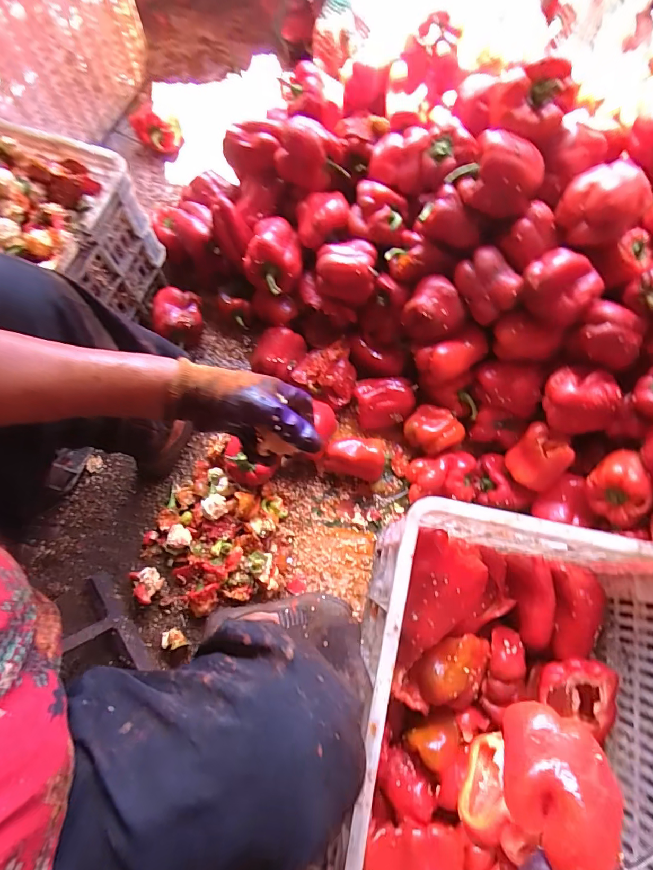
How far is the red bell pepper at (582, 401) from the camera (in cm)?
66.6
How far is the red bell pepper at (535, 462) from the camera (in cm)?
69.9
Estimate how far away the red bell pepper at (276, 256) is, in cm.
74.3
